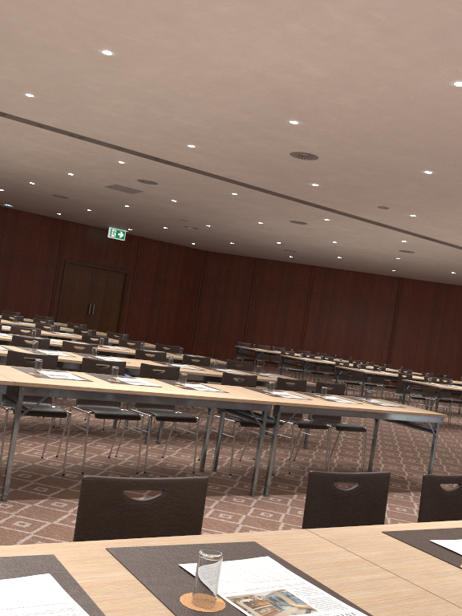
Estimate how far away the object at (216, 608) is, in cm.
156.7
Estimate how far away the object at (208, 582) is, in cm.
156.1
